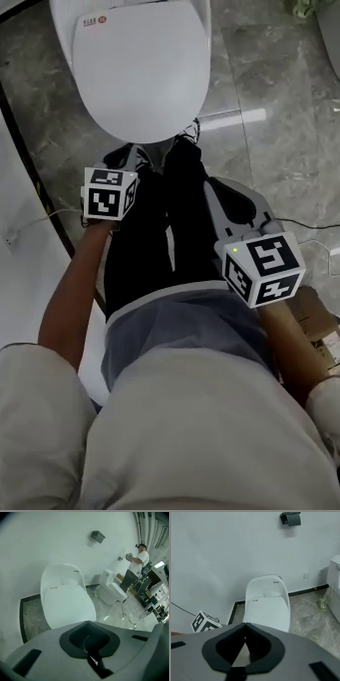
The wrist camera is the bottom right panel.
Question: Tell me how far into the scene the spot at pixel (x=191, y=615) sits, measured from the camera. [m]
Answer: 0.488

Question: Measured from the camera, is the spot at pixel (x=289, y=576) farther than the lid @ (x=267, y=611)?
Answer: yes

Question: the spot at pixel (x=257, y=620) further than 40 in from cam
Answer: no

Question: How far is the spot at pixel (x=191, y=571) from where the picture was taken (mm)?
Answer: 526

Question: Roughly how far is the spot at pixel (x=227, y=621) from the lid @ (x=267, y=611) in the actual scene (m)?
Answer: 0.770

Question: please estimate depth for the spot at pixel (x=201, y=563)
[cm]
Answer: 65.3

